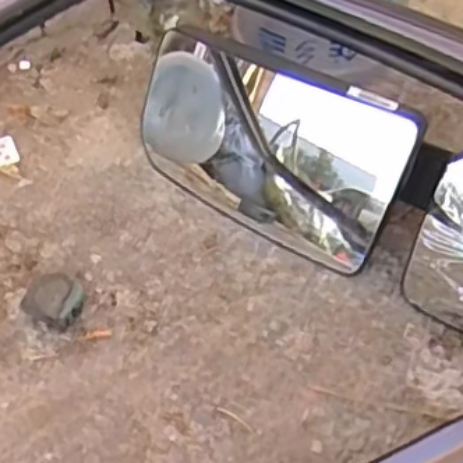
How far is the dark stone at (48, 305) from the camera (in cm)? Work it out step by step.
Edge pixels: (28, 287), (81, 311)
Actual size ≈ 6.9 cm
Apparent size = √((81 − 28)² + (311 − 287)²) = 58 px
Focal length ≈ 810 px
Depth = focal length × actual size / apparent size = 810 × 6.9 / 58 = 96.4 cm
